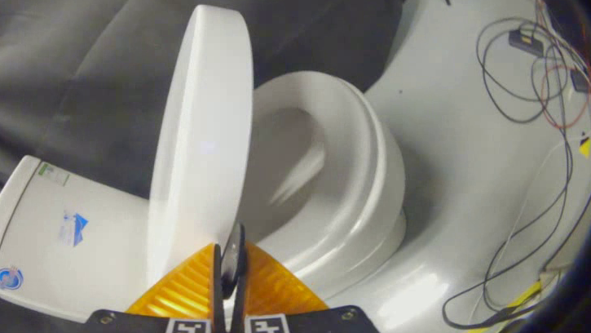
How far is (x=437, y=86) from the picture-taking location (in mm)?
669

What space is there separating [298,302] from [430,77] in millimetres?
809

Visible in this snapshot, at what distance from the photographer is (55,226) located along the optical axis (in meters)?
0.298

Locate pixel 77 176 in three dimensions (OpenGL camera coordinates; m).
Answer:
(-0.438, -0.035, -0.413)

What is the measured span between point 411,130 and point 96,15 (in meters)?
0.859

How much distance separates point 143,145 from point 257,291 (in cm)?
72.9

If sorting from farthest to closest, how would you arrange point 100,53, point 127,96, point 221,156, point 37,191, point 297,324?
1. point 127,96
2. point 100,53
3. point 37,191
4. point 221,156
5. point 297,324

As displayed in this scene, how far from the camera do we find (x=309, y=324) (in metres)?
0.073

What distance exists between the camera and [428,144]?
65.3cm

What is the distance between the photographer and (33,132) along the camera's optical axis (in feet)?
1.638

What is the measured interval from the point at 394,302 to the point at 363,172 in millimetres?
444

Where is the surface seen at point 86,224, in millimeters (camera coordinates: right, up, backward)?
(-354, -130, -355)

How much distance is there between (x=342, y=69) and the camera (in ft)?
2.386

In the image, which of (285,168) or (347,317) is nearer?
(347,317)

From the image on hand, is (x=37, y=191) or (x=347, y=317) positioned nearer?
(x=347, y=317)

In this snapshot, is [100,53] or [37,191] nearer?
[37,191]

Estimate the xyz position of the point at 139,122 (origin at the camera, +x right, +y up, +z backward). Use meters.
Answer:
(-0.412, 0.135, -0.619)

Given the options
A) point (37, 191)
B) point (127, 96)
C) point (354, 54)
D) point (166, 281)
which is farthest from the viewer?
point (354, 54)

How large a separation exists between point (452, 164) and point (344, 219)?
19.15 inches

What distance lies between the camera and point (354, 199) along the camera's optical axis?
24.8cm

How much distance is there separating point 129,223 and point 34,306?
275mm

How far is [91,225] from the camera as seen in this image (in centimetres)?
36.3

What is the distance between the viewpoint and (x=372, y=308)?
1.678 ft
